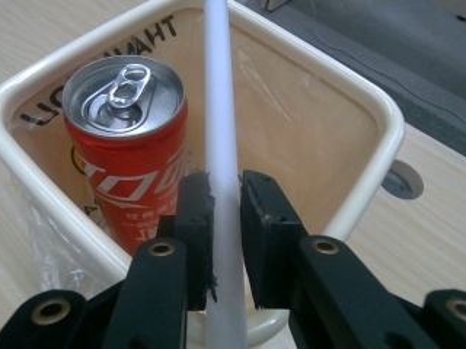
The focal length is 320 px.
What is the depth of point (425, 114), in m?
1.332
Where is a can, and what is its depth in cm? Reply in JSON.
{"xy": [130, 144], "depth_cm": 13.1}
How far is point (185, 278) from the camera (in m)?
0.063
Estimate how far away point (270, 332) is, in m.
0.083
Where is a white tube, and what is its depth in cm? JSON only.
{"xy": [223, 144], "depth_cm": 10.9}
